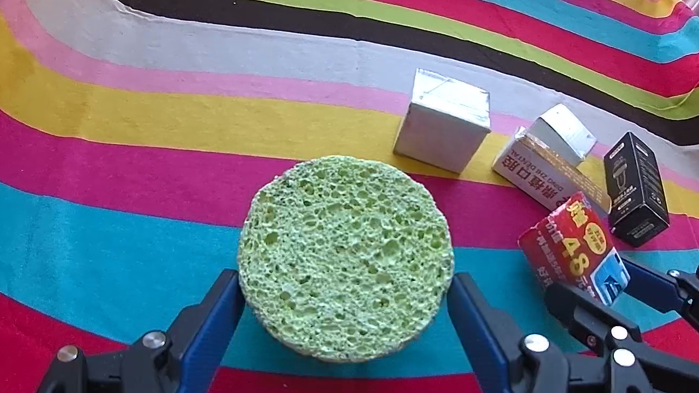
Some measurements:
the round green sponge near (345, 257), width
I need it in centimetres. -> 7.5 cm.
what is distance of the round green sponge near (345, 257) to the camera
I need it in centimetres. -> 11.1 cm.
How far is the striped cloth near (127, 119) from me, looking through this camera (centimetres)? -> 16.8 cm.
